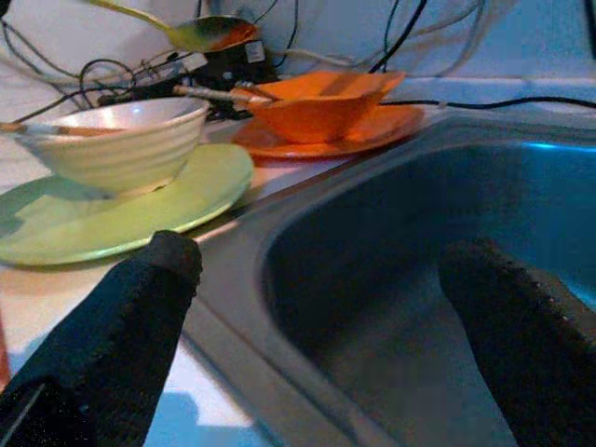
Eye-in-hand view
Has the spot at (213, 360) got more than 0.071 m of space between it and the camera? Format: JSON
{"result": true}

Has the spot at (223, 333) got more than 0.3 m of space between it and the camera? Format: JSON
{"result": false}

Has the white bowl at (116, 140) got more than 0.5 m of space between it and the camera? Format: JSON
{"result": false}

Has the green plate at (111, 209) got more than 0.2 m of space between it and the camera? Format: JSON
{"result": true}

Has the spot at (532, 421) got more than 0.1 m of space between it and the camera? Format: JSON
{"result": false}

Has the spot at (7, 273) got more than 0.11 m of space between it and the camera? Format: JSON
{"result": true}

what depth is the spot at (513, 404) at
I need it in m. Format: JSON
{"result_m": 0.075}

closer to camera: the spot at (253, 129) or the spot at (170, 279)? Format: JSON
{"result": "spot at (170, 279)"}

